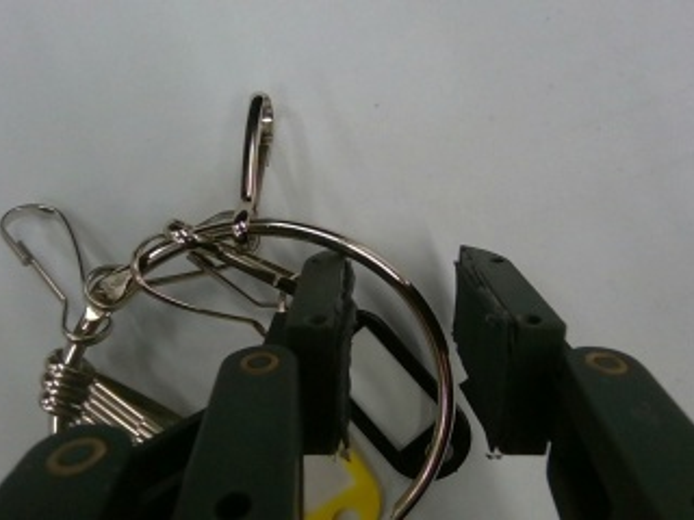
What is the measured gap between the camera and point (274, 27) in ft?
0.391

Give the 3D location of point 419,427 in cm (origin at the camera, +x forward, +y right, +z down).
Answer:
(11.4, 1.8, 4.1)

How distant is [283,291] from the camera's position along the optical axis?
11.0 cm

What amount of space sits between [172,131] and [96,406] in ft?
0.217

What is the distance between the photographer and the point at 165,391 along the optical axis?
0.115 meters

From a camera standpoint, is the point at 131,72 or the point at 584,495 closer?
the point at 584,495

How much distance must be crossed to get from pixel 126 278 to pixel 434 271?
7.0 cm

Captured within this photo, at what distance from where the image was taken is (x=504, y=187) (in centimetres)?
11.9

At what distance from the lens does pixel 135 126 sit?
0.118m

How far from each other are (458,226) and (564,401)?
6.0 cm

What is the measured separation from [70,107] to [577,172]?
0.421 feet

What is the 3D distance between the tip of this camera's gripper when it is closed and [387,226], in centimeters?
1.6

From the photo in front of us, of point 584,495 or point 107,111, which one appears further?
point 107,111

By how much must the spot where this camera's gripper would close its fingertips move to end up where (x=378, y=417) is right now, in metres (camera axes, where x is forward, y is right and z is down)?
(0.002, -0.005, 0.032)

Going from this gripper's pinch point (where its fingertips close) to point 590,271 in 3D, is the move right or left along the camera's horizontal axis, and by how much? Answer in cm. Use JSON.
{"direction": "right", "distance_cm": 5.0}

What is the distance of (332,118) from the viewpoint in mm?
119

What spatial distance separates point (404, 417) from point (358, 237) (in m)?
0.045

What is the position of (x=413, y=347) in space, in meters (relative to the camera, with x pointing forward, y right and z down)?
(0.114, 0.016, 0.021)

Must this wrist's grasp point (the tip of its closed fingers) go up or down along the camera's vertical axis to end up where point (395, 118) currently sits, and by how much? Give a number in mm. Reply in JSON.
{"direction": "up", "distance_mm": 42}

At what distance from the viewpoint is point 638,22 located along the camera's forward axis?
0.396 ft

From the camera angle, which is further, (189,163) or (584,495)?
(189,163)

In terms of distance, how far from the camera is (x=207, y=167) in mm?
118

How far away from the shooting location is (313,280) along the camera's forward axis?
0.081 m

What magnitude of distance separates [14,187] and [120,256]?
0.031 m

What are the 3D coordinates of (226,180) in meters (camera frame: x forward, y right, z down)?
(0.118, -0.030, -0.020)
